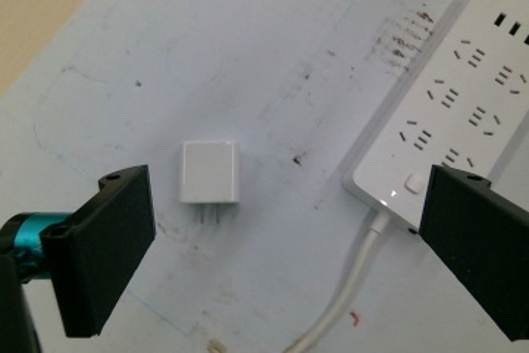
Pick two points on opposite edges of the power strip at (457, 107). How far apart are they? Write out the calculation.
Actual size ~ 8.5 cm
Edge pixels: (417, 78), (507, 142)
Size in the image = sqrt((507 - 417)**2 + (142 - 78)**2) = 110 px
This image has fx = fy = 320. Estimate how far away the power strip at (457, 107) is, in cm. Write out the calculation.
Distance = focal length * actual size / size in the image = 320 * 8.5 / 110 = 24.7 cm
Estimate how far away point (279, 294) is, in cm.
25.8
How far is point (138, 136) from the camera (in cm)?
27.5
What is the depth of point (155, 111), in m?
0.278
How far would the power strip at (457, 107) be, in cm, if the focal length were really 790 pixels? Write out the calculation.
Distance = focal length * actual size / size in the image = 790 * 8.5 / 110 = 61.0 cm
